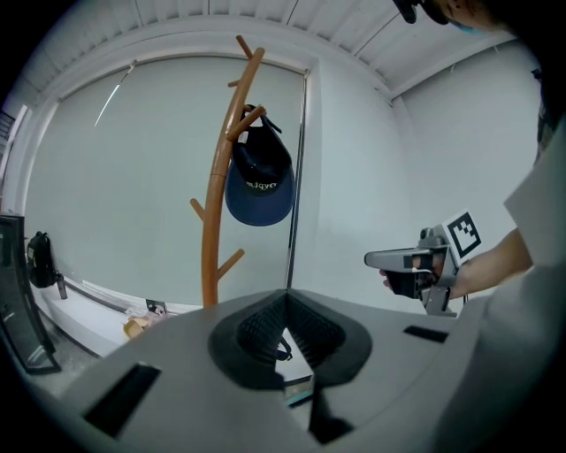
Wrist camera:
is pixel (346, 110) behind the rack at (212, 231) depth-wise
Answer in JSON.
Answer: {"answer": true}
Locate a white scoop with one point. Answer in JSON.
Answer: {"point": null}
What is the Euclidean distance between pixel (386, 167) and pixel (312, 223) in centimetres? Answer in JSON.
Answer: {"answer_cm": 62.1}
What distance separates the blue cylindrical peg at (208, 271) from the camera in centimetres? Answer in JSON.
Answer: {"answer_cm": null}
